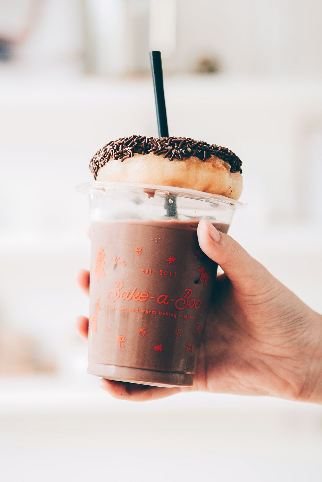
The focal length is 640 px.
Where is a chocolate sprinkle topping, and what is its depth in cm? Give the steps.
Position in the image: (161, 150)
Endpoints: (98, 151), (238, 157)
Apparent size = sqrt((238 - 98)^2 + (157 - 151)^2) = 140 px
Physical size: about 8.1 cm
Distance = focal length * physical size / apparent size = 640 * 8.1 / 140 = 37.0 cm
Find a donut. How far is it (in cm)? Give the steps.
Position in the image: (170, 164)
Endpoints: (93, 157), (241, 171)
Apparent size = sqrt((241 - 93)^2 + (171 - 157)^2) = 149 px
Physical size: about 8.5 cm
Distance = focal length * physical size / apparent size = 640 * 8.5 / 149 = 36.5 cm
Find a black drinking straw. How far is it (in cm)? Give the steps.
Position in the image: (161, 116)
Endpoints: (154, 50), (172, 216)
Apparent size = sqrt((172 - 154)^2 + (216 - 50)^2) = 167 px
Physical size: about 10.5 cm
Distance = focal length * physical size / apparent size = 640 * 10.5 / 167 = 40.2 cm
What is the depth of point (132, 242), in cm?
37.2
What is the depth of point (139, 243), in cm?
37.1
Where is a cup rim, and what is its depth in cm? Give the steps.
Position in the image: (158, 189)
Endpoints: (79, 185), (245, 204)
Apparent size = sqrt((245 - 79)^2 + (204 - 185)^2) = 167 px
Physical size: about 9.7 cm
Distance = focal length * physical size / apparent size = 640 * 9.7 / 167 = 37.2 cm
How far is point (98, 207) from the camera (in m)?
0.392
